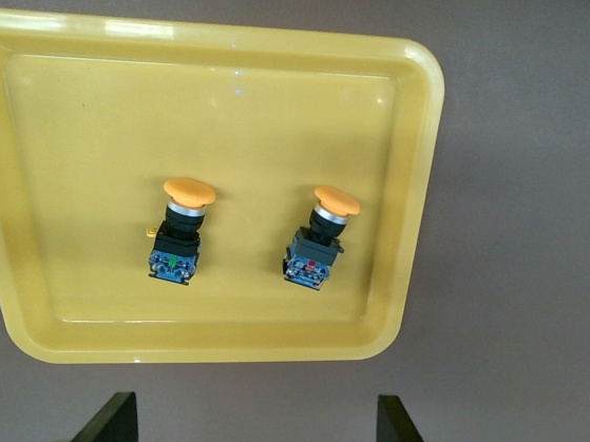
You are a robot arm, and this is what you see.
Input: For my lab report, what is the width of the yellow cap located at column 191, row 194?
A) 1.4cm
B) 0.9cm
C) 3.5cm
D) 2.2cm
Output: C) 3.5cm
